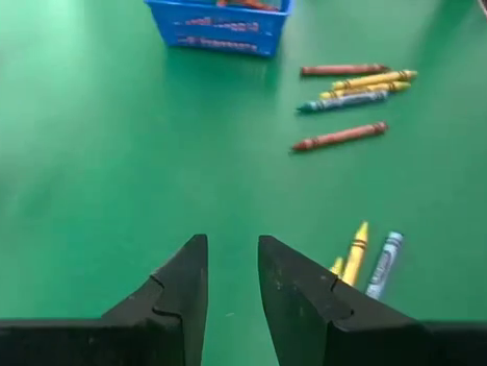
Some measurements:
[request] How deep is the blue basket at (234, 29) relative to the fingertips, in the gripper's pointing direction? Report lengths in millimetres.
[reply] 287 millimetres
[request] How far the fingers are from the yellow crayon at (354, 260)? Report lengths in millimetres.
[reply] 159 millimetres
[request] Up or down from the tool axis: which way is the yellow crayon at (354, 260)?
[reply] down
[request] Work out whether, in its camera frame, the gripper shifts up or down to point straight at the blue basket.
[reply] up
